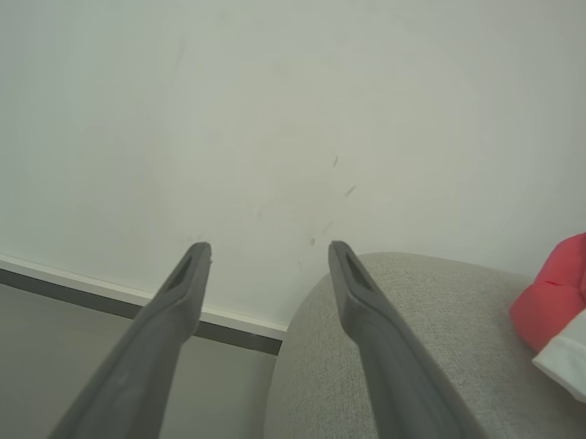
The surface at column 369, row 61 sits 37 cm from the camera.
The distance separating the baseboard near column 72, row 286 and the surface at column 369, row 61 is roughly 58 cm.
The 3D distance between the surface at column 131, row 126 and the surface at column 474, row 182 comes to 47 cm.
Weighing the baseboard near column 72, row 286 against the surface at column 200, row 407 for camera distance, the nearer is the surface at column 200, row 407.
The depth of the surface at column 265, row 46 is 37 cm.
